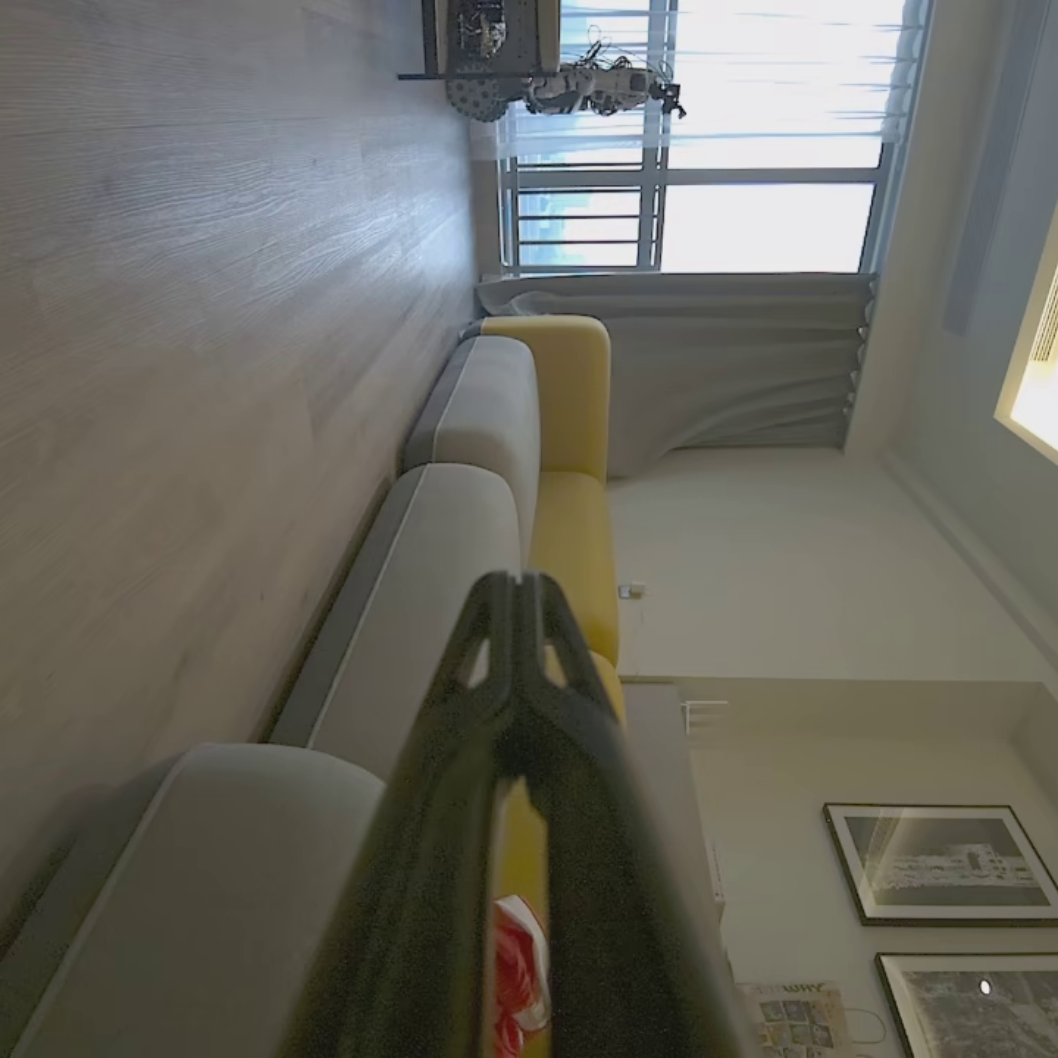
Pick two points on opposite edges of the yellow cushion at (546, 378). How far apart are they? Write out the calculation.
True span ~ 67.0 cm
Edge pixels: (546, 316), (546, 469)
Span in pixels = 469 - 316 = 153 px
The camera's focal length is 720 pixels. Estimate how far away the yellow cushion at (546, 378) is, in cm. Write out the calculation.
Depth = focal length * true span / span in pixels = 720 * 67.0 / 153 = 315.3 cm
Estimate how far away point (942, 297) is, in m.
3.796
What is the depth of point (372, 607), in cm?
135.3
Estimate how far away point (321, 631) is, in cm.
143.5
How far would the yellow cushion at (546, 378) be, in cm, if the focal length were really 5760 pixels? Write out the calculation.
Depth = focal length * true span / span in pixels = 5760 * 67.0 / 153 = 2522.4 cm
